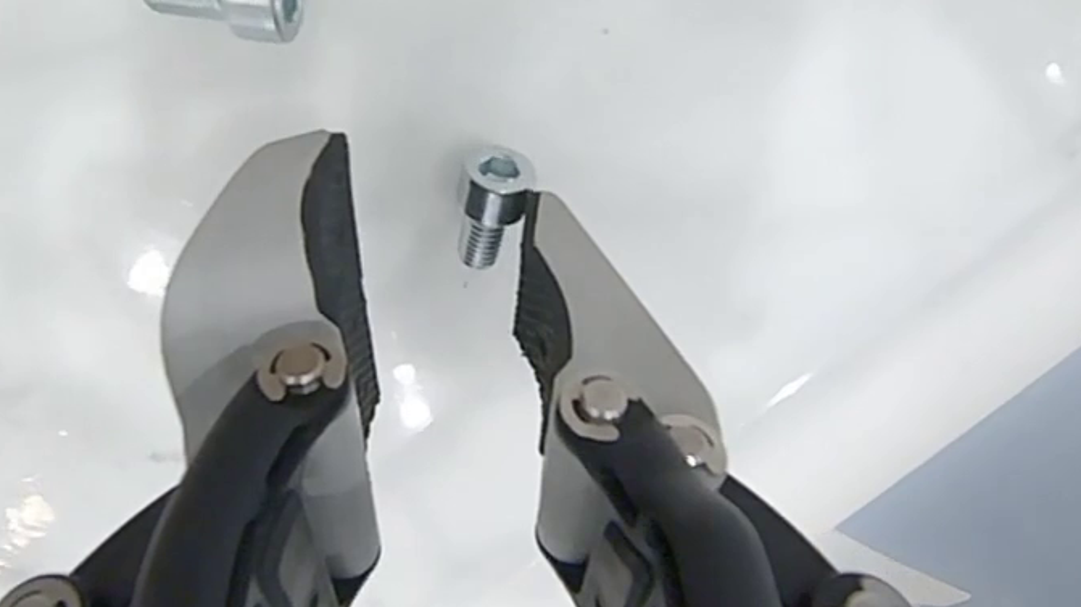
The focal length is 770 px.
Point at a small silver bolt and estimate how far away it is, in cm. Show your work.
Pixel: (488, 208)
Endpoints: (487, 267), (502, 149)
Span in the image = √((502 − 487)² + (267 − 149)²) = 119 px
True span ≈ 2.2 cm
Distance from the camera = focal length × true span / span in the image = 770 × 2.2 / 119 = 14.2 cm
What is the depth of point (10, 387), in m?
0.161
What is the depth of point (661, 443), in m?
0.084
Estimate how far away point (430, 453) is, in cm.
17.6
